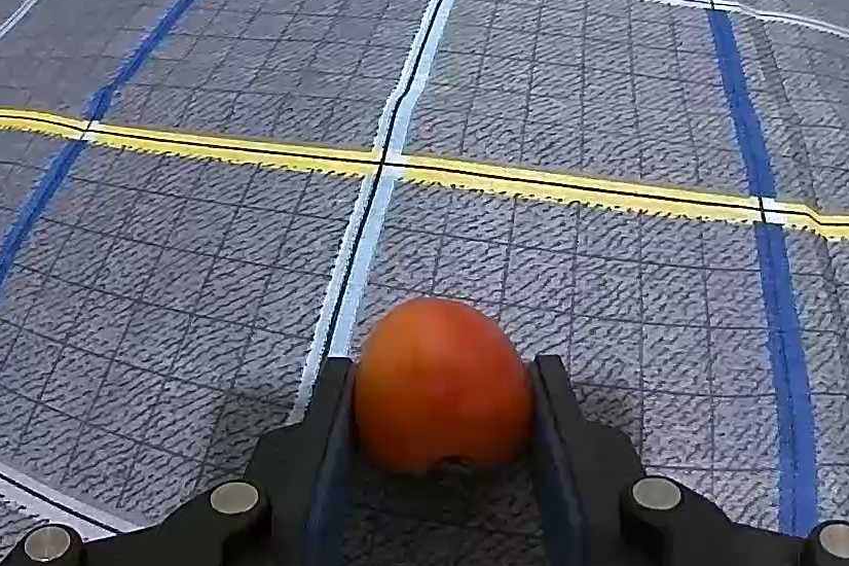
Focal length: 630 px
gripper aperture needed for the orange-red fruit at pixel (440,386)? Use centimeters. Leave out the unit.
2.9
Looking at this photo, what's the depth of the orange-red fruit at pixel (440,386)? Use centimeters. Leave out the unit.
9.8
